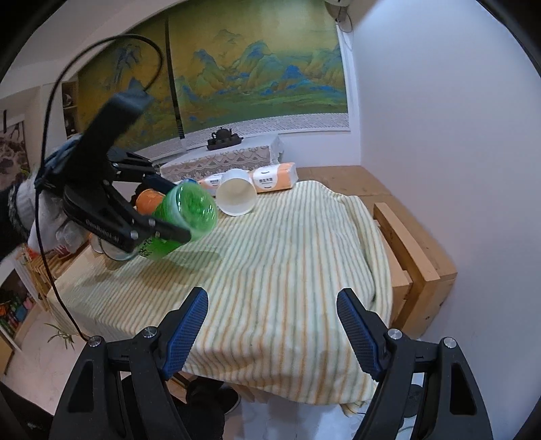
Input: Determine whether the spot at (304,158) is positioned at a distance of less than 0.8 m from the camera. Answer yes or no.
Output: no
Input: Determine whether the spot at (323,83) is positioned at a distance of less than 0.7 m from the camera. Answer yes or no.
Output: no
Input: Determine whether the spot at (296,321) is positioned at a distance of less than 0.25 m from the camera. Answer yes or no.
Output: yes
